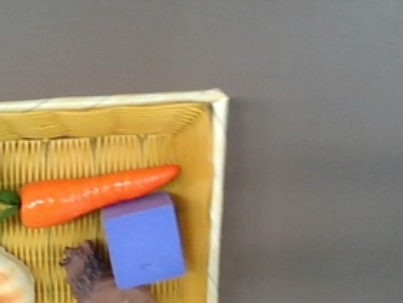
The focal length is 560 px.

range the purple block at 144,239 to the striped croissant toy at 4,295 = 13.9 cm.
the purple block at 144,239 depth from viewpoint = 44.7 cm.
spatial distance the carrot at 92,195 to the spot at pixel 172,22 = 16.0 cm.
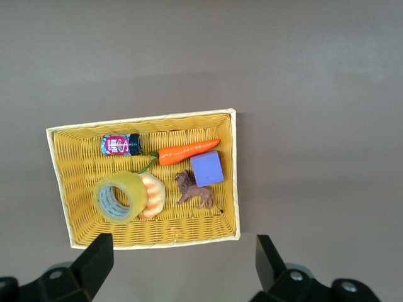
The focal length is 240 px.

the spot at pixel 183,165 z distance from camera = 57.0 cm.
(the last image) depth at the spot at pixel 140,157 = 56.9 cm.
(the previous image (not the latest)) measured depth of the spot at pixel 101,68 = 47.6 cm.
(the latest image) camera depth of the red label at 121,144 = 51.6 cm.
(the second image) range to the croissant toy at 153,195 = 54.9 cm.
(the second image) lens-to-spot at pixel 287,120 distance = 55.4 cm.
